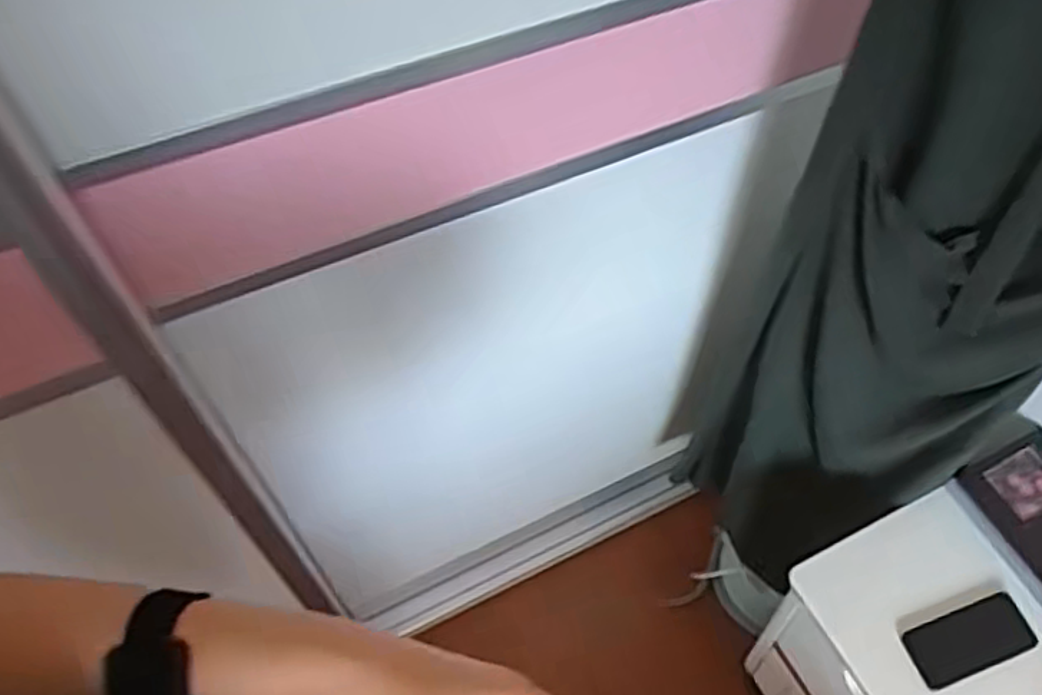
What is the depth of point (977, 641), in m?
1.029
